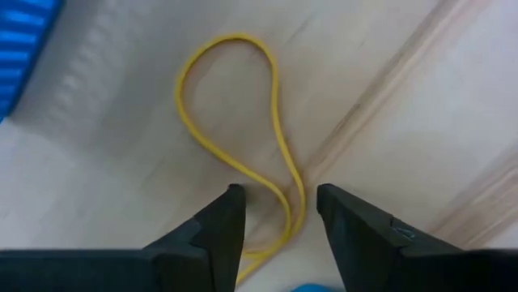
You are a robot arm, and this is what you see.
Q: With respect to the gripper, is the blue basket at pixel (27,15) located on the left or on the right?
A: left
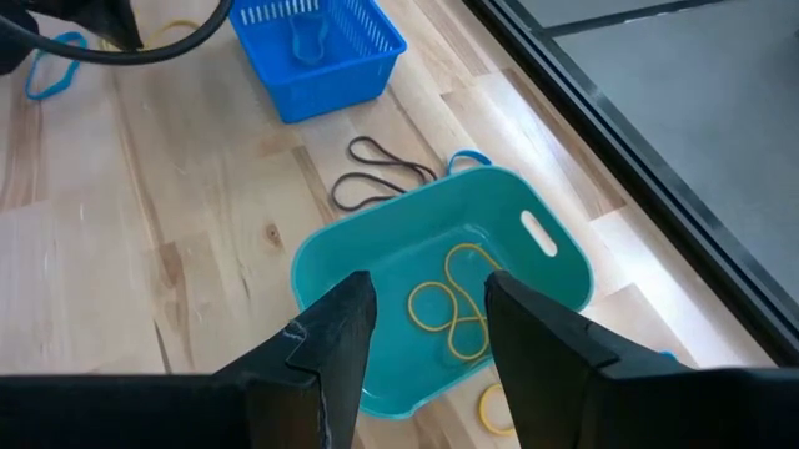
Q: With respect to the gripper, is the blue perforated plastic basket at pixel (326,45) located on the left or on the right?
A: left
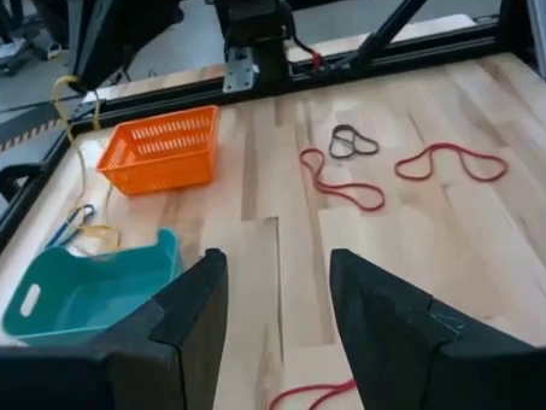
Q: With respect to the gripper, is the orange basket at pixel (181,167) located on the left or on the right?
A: left
